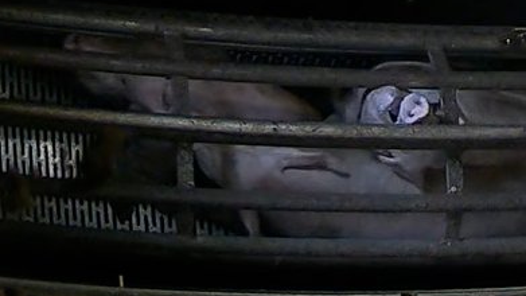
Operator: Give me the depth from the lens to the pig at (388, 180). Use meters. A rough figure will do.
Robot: About 4.34 meters
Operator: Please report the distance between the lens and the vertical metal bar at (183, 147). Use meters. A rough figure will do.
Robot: About 4.08 meters
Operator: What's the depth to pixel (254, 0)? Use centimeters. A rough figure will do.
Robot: About 484 centimeters
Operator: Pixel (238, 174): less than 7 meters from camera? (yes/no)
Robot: Yes
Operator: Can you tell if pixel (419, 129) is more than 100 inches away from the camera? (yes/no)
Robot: Yes
